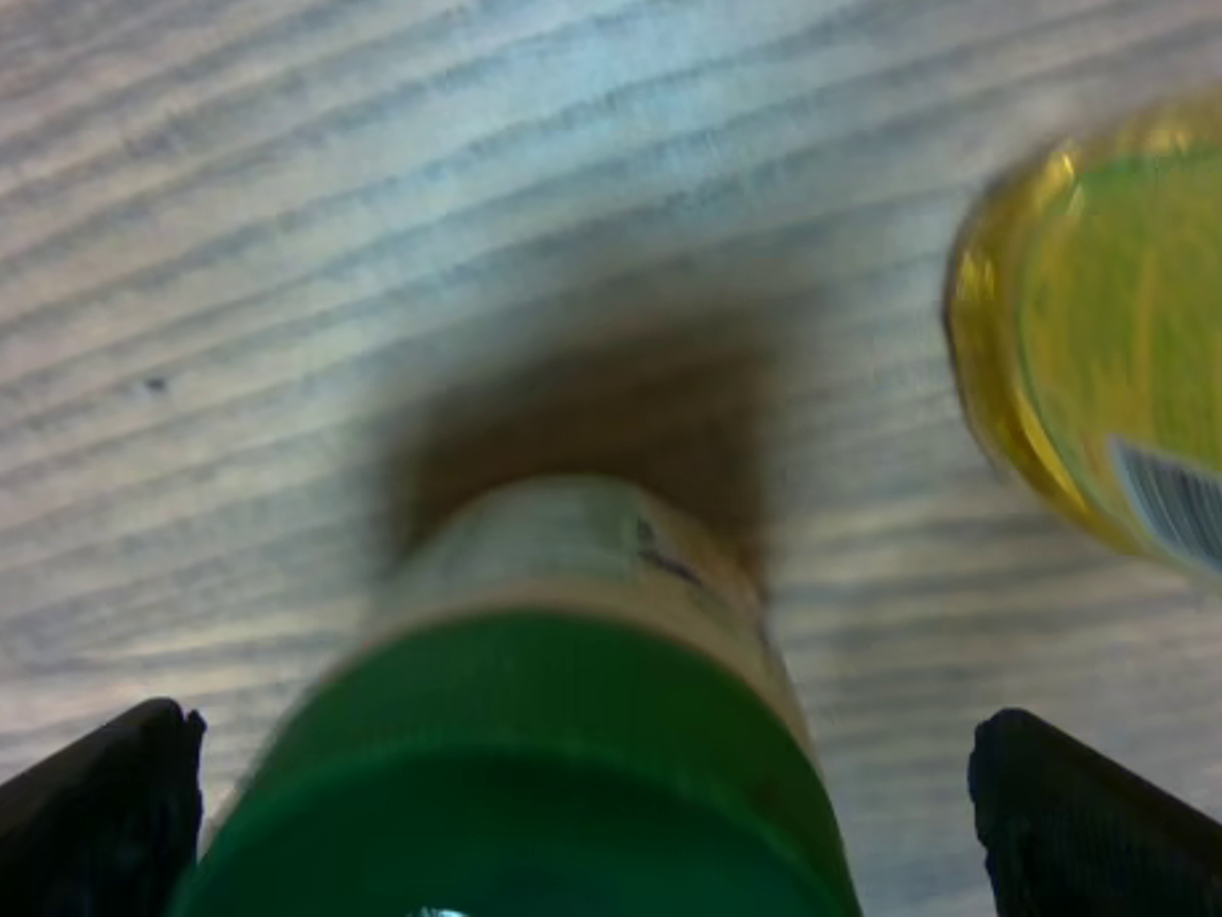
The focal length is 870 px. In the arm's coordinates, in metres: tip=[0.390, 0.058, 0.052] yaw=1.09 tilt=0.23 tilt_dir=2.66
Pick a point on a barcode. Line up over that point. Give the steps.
Barcode: at (1220, 522)
Where the gripper would land: (610, 564)
Error right in the picture ~ 0.060 m
Error up in the picture ~ 0.029 m
Picture right, in the arm's axes = (cos(yaw), sin(yaw)) = (cos(1.09), sin(1.09)) = (0.462, 0.887)
Picture up, in the arm's axes = (-sin(yaw), cos(yaw)) = (-0.887, 0.462)
Move = error right * picture right + error up * picture up = 0.060 * (0.462, 0.887) + 0.029 * (-0.887, 0.462) = (0.002, 0.067) m
New position = tip + move = (0.390, 0.058) + (0.002, 0.067) = (0.392, 0.125) m
Length of the move = sqrt(0.002**2 + 0.067**2) = 0.067 m
Lined up before the move (within 0.02 m)? 0.067 >= 0.02, so no
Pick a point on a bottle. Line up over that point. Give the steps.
Bottle: at (1210, 280)
Where the gripper would land: (610, 564)
Error right in the picture ~ 0.059 m
Error up in the picture ~ 0.052 m
Picture right, in the arm's axes = (cos(yaw), sin(yaw)) = (cos(1.09), sin(1.09)) = (0.462, 0.887)
Picture up, in the arm's axes = (-sin(yaw), cos(yaw)) = (-0.887, 0.462)
Move = error right * picture right + error up * picture up = 0.059 * (0.462, 0.887) + 0.052 * (-0.887, 0.462) = (-0.019, 0.076) m
New position = tip + move = (0.390, 0.058) + (-0.019, 0.076) = (0.371, 0.134) m
Length of the move = sqrt((-0.019)**2 + 0.076**2) = 0.078 m
Lined up before the move (within 0.02 m)? 0.078 >= 0.02, so no
